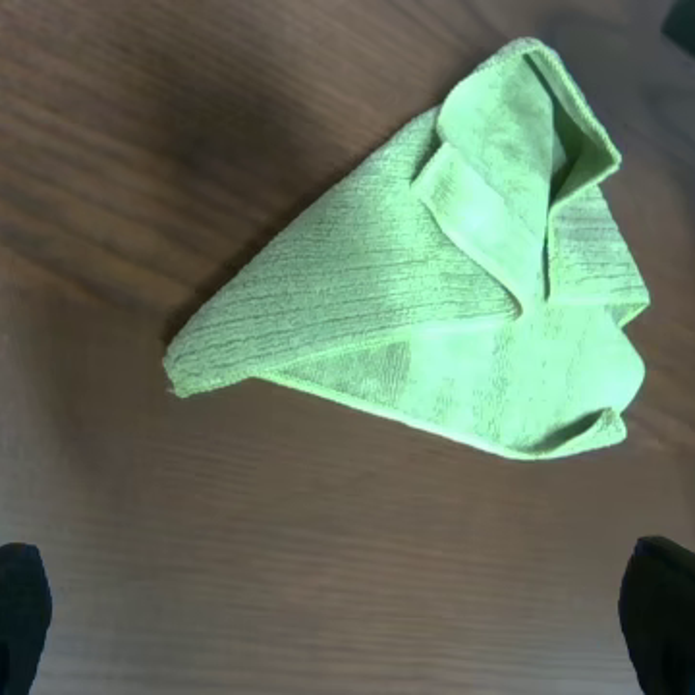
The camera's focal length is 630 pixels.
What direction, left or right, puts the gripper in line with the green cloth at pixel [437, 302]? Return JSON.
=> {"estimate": "right"}
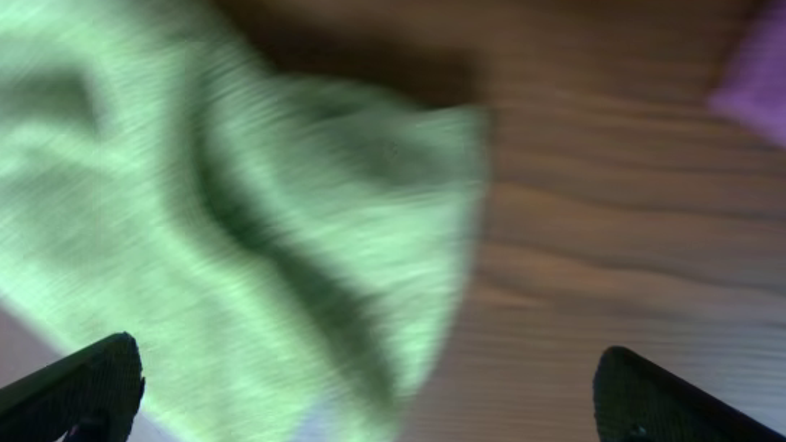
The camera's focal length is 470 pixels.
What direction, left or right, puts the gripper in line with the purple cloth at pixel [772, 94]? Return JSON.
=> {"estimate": "right"}
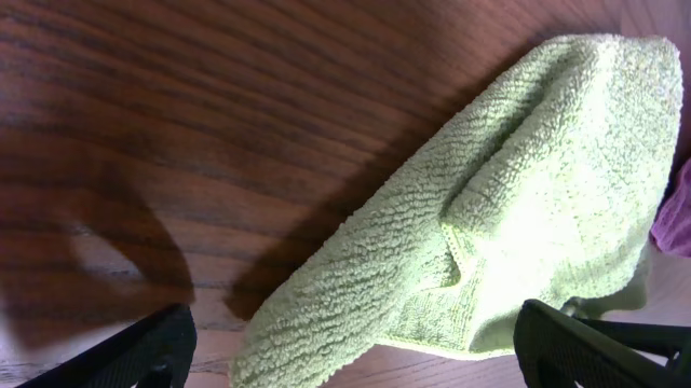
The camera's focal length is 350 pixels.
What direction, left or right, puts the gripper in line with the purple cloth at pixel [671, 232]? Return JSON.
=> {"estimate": "right"}
